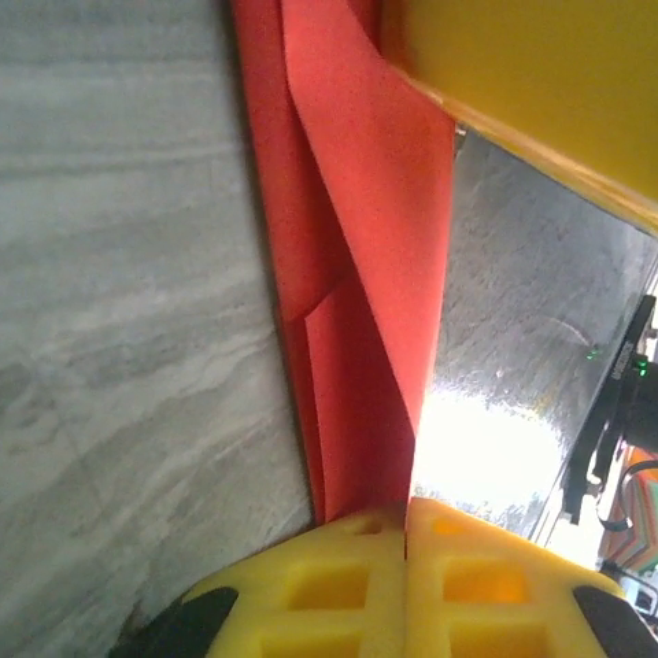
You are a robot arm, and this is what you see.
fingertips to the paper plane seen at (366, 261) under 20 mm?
No.
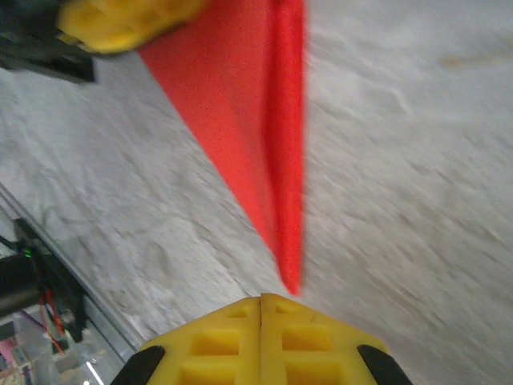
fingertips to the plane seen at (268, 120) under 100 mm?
Yes.
